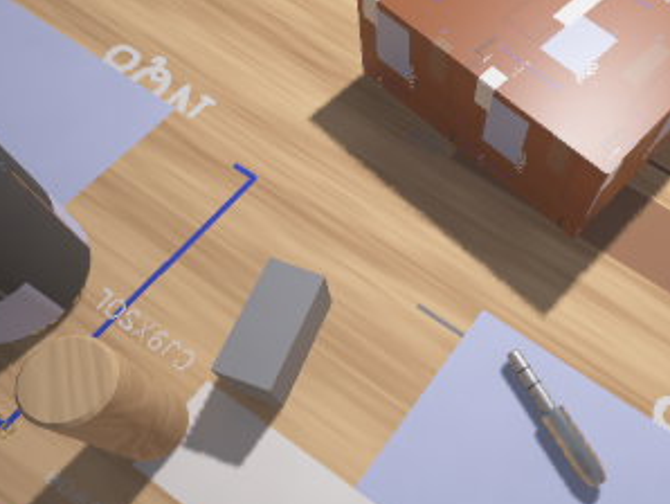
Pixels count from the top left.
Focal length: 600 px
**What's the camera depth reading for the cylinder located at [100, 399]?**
19.0 centimetres.

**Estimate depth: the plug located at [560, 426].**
22.2 centimetres.

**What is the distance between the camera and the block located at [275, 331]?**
23.6 centimetres.

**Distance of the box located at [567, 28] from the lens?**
26.1 centimetres.

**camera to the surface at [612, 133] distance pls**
23.3 centimetres.

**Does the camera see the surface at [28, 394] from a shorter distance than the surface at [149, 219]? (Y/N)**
Y.

